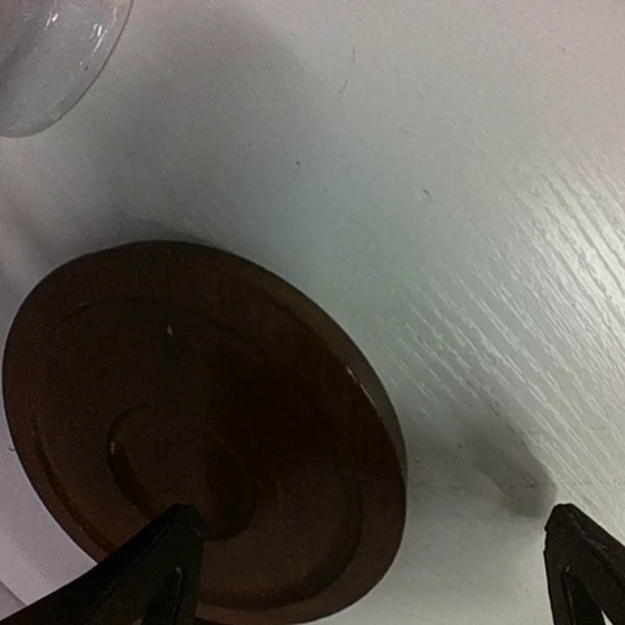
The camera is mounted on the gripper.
Question: In the wrist view, how should the gripper be shifted to sit in line with the brown coaster at (201, 436)?
Answer: It needs 3.9 centimetres left and 2.2 centimetres up.

Question: Given the gripper's current pointing direction, how far ahead of the fingertips is the cup at (31, 54)?
Answer: It's 3.3 centimetres.

Question: Can you confirm the cup at (31, 54) lies to the right of the end effector? Answer yes or no.
Answer: no

Question: From the fingertips, how far forward (along the gripper axis) is the brown coaster at (201, 436)?
Answer: About 0.8 centimetres along the axis.

